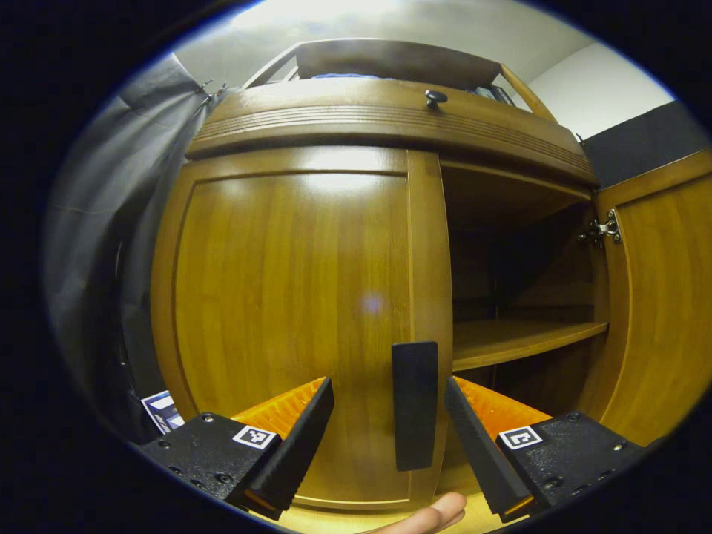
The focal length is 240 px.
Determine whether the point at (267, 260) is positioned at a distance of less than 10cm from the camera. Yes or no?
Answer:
No
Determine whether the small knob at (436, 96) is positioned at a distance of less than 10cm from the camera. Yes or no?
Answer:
No
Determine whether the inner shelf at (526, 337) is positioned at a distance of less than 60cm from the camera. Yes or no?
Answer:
Yes
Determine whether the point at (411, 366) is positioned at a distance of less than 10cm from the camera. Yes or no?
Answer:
No
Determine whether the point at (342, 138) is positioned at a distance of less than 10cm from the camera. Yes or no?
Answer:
No
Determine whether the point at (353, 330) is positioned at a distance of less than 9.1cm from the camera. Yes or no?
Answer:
No
